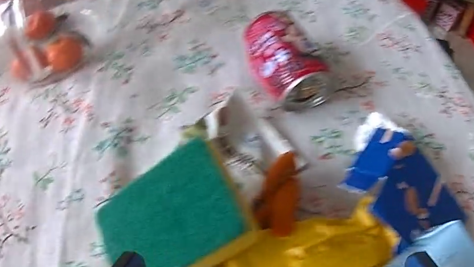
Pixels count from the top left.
**For a two-finger grasp, how wide is the red can at (288, 58) in meters? Leave out the unit.**
0.054

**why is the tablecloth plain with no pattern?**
it isn't plain, it has a floral pattern

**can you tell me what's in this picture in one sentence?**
a table with a floral cloth holds a red drink can, a green scrubbing sponge, a blue piece of packaging, something yellow and crumpled, and some orange round things in a clear container.

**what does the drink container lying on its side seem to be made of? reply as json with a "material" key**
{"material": "metal"}

